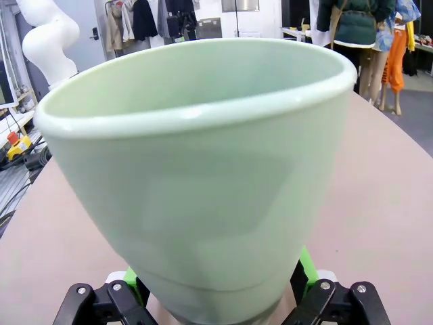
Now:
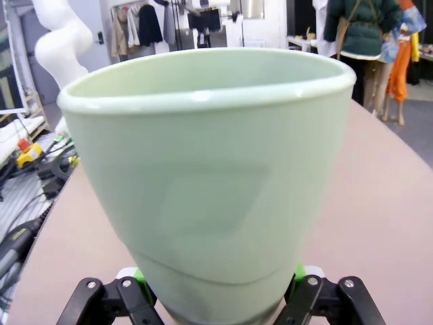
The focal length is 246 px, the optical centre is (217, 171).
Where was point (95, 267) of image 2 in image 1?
[58, 243]
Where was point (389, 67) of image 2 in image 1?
[384, 56]
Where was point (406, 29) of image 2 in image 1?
[400, 18]
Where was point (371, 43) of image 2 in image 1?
[364, 32]
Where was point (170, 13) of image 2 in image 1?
[164, 7]
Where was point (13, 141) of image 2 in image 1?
[5, 135]
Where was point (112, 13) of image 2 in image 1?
[106, 8]
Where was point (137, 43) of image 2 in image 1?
[132, 38]
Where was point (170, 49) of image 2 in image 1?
[165, 43]
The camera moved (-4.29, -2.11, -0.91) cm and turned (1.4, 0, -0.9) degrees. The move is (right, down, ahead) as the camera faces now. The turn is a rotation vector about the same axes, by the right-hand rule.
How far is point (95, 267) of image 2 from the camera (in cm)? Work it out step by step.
In image 1: (58, 243)
Lens distortion: too large to triangulate
Depth by eye ≈ 22.3 cm
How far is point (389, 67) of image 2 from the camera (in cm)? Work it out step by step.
In image 1: (384, 56)
Lens distortion: too large to triangulate
Depth by eye ≈ 156.6 cm
